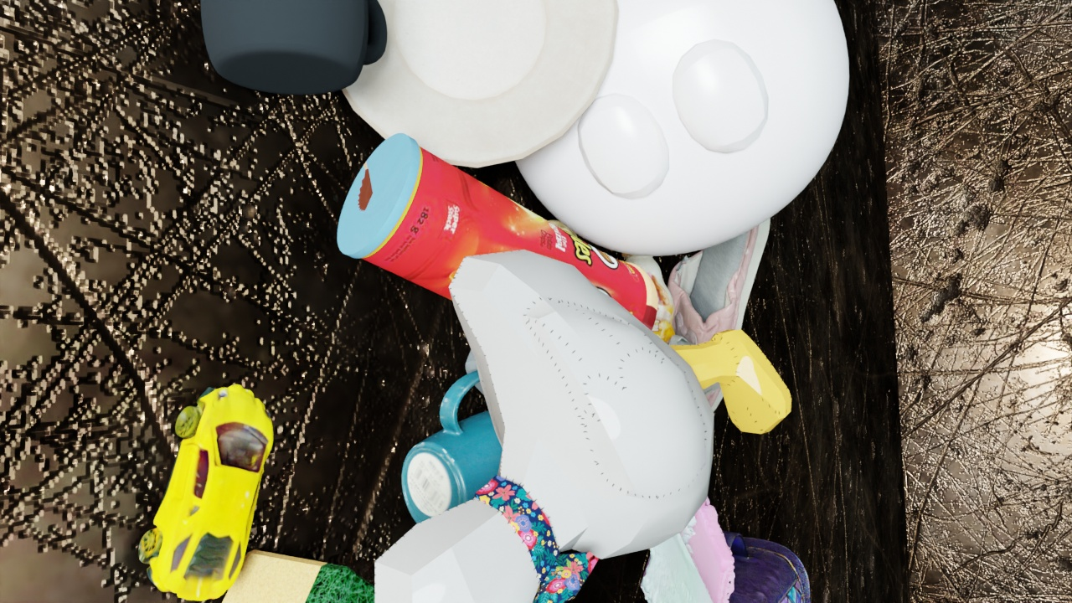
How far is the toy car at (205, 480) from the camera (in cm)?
38.9
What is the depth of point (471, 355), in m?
0.600
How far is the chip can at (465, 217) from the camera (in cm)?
51.9
